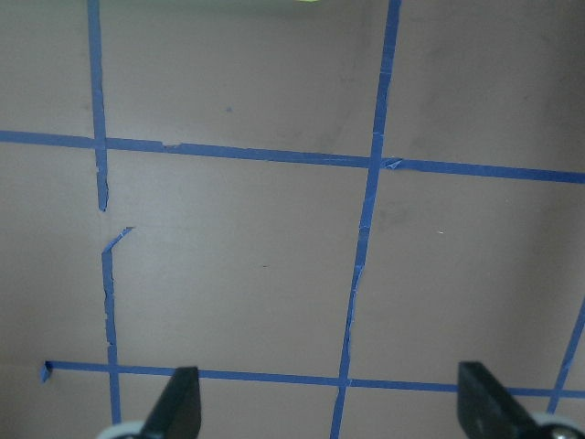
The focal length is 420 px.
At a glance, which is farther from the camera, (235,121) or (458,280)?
(458,280)

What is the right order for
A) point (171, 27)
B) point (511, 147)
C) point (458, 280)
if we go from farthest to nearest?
point (458, 280)
point (511, 147)
point (171, 27)

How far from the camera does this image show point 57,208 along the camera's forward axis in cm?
39.4

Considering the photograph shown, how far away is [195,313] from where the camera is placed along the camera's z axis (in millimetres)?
431

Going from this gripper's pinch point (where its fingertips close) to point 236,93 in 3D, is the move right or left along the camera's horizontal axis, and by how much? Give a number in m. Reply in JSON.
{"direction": "left", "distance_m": 0.061}

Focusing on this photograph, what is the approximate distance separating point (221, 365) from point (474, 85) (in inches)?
14.43

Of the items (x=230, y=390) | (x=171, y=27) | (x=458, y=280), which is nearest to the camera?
(x=171, y=27)

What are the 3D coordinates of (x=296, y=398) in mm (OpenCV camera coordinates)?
(3, 195, 467)

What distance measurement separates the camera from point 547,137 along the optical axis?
0.378 meters

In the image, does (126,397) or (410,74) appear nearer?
(410,74)

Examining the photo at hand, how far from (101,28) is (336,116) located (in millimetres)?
207

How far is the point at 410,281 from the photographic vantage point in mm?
422

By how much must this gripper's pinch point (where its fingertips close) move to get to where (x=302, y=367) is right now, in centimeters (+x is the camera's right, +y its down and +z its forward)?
(-0.3, 9.8, 29.3)

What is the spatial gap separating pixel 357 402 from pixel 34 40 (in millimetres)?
467

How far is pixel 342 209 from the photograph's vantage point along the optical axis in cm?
39.7

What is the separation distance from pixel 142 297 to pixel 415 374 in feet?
0.980

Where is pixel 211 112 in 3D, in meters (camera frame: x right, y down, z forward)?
(-0.071, -0.094, 0.367)

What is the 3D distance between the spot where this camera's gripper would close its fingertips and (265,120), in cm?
25.8

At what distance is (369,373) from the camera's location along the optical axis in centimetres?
45.7

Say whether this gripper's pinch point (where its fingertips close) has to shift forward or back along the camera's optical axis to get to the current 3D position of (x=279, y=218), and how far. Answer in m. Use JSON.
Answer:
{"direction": "forward", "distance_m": 0.239}

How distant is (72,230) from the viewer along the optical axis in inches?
15.77

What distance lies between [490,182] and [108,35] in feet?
1.166

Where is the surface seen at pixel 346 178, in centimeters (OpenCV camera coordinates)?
(4.9, -3.9, 38.8)

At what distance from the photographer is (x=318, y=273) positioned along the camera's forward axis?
1.373ft

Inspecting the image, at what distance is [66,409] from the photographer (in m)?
0.469

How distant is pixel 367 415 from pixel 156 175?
345 mm

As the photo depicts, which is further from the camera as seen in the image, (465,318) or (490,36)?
(465,318)
